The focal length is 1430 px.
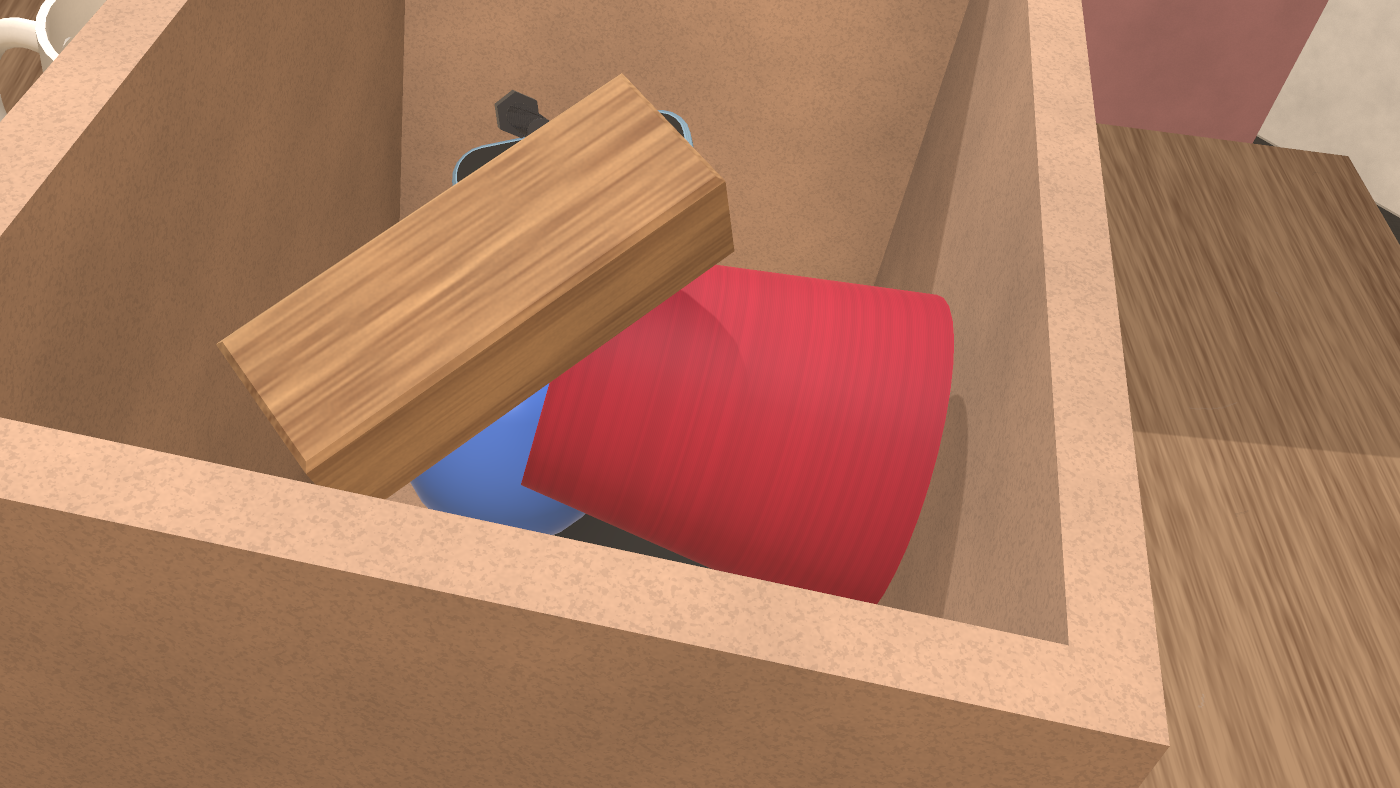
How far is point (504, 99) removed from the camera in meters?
0.439

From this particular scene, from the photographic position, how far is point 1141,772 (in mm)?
201

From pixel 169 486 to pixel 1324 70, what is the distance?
146.9 centimetres

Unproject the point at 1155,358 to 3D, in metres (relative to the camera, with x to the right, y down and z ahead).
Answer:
(0.192, -0.015, 0.604)

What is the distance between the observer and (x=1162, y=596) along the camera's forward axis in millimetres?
511

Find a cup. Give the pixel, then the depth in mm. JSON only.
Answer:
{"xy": [759, 427], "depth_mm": 296}

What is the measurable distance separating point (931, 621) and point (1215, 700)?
319mm

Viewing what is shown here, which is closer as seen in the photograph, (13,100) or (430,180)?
(430,180)

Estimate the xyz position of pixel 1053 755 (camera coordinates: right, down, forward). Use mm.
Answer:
(50, 51, 201)

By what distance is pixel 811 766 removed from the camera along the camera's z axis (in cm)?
21.2

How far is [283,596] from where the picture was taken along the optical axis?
0.655ft

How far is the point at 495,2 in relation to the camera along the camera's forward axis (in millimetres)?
455

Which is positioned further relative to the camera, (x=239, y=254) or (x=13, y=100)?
(x=13, y=100)

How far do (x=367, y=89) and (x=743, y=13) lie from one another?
0.388ft

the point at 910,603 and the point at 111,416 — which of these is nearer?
the point at 111,416

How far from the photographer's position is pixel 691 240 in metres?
0.287

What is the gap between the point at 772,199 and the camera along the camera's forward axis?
493 millimetres

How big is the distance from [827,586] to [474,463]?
0.095m
